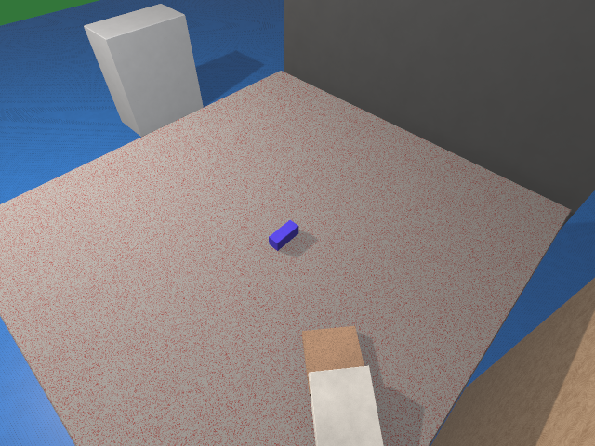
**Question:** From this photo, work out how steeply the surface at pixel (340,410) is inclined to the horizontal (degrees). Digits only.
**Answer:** 13

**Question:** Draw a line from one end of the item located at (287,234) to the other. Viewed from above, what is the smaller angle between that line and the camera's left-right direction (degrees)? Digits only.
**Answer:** 47

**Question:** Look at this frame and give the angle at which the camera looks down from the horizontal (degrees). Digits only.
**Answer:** 49

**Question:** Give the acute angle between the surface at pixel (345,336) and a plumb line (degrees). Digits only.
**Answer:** 90

